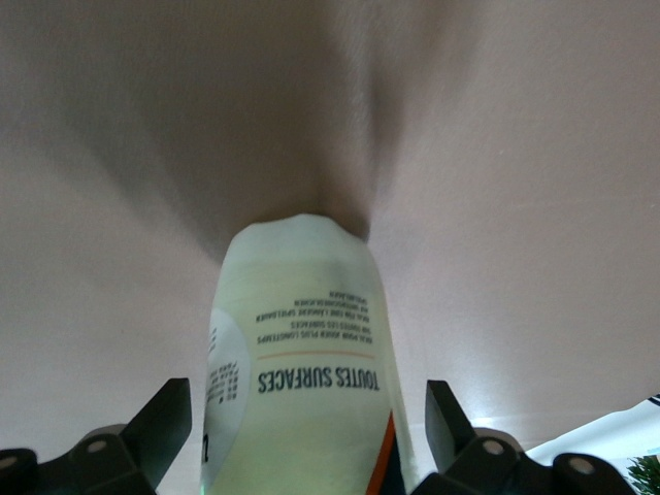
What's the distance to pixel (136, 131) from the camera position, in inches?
5.1 in
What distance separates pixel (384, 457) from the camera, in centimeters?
11.9 cm
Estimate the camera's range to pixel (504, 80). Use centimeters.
12.8 cm
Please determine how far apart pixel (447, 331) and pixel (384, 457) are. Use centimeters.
18.0 cm
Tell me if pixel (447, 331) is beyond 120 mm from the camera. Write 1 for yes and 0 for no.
1
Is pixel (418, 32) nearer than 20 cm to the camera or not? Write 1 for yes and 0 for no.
1
